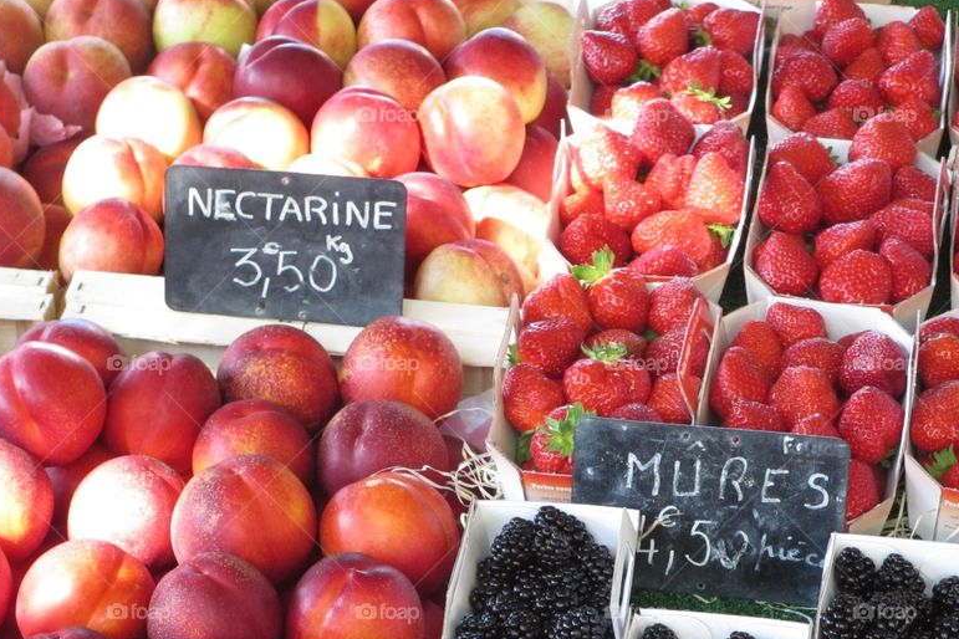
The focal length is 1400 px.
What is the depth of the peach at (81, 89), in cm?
284.4
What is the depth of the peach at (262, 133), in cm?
266.2
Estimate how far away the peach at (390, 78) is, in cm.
276.2
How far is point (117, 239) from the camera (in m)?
2.506
